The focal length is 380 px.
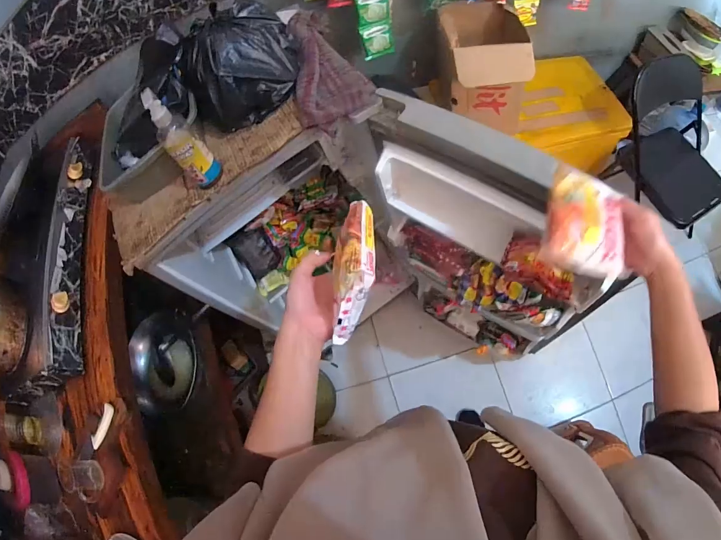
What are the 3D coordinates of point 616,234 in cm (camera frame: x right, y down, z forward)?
(27.4, -3.9, 34.4)

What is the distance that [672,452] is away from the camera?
25.4cm

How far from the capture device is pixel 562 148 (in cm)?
120.8

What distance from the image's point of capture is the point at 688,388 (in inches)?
10.97

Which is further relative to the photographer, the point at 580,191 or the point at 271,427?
the point at 271,427

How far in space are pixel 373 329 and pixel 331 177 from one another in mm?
667

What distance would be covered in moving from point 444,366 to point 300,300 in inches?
46.35

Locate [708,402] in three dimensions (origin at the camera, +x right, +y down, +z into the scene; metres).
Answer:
(0.363, 0.148, 0.261)

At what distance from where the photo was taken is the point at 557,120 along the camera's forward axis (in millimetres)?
1176

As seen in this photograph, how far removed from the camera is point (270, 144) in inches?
23.14

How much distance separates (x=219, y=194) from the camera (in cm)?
59.5

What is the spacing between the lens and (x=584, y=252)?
336 millimetres

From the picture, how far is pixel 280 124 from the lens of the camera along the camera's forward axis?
600 millimetres

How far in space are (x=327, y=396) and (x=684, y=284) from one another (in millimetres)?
1232

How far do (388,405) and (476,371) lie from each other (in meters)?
0.377

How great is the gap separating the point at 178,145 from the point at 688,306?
694 millimetres

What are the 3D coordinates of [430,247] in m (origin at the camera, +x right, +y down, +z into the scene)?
(0.144, -0.046, 0.773)

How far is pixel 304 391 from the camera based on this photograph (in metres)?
0.419

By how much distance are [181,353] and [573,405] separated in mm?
1430
